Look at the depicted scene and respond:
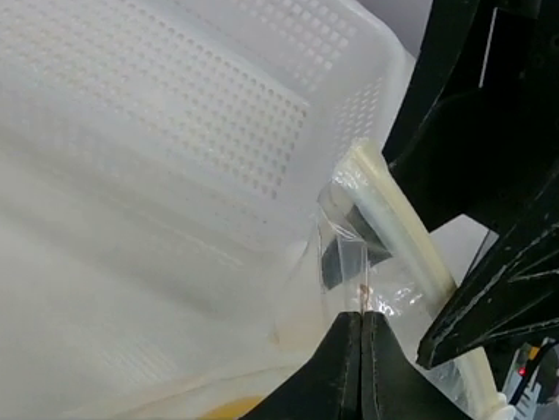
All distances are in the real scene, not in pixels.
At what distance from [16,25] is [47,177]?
13.6 cm

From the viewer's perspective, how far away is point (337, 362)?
0.105 metres

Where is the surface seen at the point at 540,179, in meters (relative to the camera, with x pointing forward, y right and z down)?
(0.205, 0.098, -0.012)

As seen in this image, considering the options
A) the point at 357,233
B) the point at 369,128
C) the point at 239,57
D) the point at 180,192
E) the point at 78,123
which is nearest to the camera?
the point at 357,233

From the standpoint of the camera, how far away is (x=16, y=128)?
42.3cm

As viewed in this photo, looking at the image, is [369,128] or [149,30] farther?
[149,30]

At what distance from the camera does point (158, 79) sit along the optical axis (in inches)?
20.46

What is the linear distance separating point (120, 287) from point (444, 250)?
0.327 meters

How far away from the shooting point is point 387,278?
0.174m

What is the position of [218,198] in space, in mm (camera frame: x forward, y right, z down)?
(377, -38, -7)

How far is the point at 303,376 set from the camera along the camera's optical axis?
0.322 ft

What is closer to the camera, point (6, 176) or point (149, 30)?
point (6, 176)

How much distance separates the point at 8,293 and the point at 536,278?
0.329m

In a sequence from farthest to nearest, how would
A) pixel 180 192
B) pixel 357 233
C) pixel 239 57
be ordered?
pixel 239 57, pixel 180 192, pixel 357 233

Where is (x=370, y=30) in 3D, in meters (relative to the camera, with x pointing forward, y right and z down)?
(0.532, 0.085, -0.165)

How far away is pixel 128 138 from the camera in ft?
1.175

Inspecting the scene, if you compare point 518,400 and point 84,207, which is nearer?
point 84,207

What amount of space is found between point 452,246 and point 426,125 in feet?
1.369

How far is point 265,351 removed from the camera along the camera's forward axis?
1.443ft

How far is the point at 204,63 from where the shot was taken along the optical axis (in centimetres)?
55.4

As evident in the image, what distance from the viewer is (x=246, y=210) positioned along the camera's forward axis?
14.87 inches

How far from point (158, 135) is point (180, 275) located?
12.5 cm

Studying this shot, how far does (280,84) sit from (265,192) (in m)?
0.131
